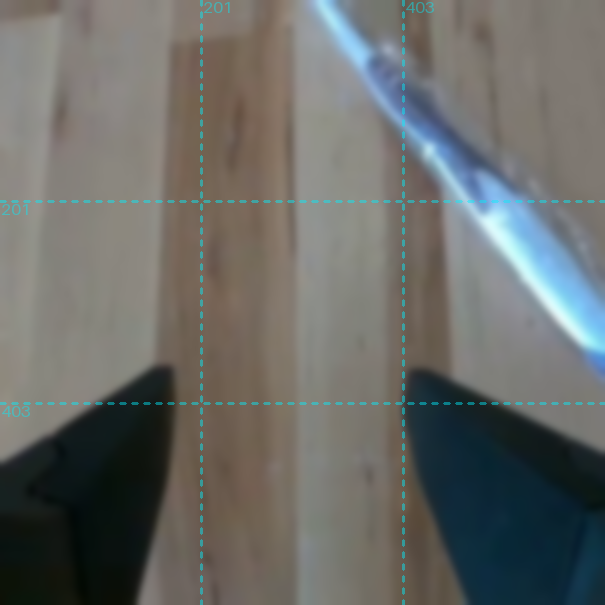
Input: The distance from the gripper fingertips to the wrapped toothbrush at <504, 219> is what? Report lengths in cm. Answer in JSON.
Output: {"answer_cm": 8.6}
